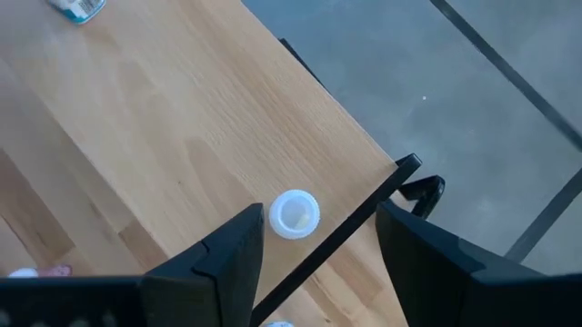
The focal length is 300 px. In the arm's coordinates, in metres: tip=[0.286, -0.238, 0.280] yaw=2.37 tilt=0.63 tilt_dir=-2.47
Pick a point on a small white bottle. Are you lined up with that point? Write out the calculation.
Small white bottle: at (293, 215)
Going straight down, the gripper lands at: (302, 226)
Error right in the image ~ -0.006 m
Error up in the image ~ 0.007 m
Image right, in the arm's axes = (cos(yaw), sin(yaw)) = (cos(2.37), sin(2.37)) = (-0.717, 0.697)
Image up, in the arm's axes = (-sin(yaw), cos(yaw)) = (-0.697, -0.717)
Move = error right * image right + error up * image up = -0.006 * (-0.717, 0.697) + 0.007 * (-0.697, -0.717) = (-0.001, -0.009) m
Goal = tip + move = (0.286, -0.238) + (-0.001, -0.009) = (0.285, -0.247) m
Distance to move = sqrt((-0.001)**2 + (-0.009)**2) = 0.009 m
Lined up (within 0.02 m)? 0.009 < 0.02, so yes
